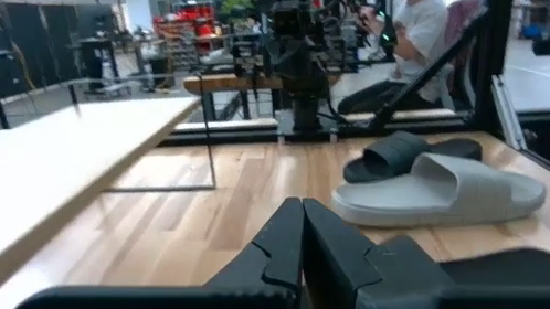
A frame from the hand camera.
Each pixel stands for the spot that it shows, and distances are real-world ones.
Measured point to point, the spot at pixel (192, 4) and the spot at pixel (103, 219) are 3.824 metres apart.
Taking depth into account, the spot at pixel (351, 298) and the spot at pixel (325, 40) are 0.558 metres apart.
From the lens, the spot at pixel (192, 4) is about 3.864 metres away.
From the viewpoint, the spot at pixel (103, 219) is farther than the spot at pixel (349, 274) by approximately 0.447 metres.
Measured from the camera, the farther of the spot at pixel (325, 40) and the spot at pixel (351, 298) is the spot at pixel (325, 40).
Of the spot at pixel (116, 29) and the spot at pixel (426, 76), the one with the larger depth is the spot at pixel (116, 29).
